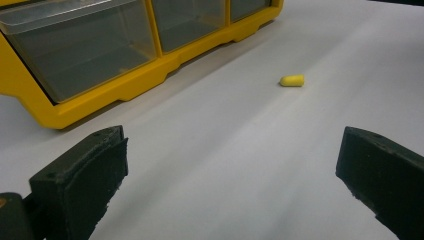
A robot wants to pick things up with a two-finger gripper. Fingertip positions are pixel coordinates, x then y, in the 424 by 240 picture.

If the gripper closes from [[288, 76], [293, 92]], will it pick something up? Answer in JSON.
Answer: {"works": true}

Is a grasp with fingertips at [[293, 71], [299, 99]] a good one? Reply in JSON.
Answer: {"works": true}

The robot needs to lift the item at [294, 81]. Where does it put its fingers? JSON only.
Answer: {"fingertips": [[261, 83], [320, 83]]}

